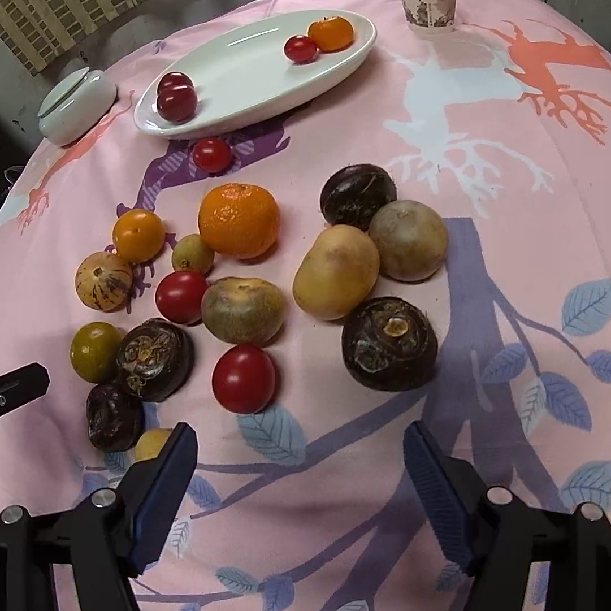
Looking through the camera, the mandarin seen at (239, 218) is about 173mm away.
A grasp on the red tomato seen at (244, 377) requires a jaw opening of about 31mm.
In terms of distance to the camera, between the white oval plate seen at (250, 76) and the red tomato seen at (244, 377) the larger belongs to the white oval plate.
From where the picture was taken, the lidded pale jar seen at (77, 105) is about 338mm away.
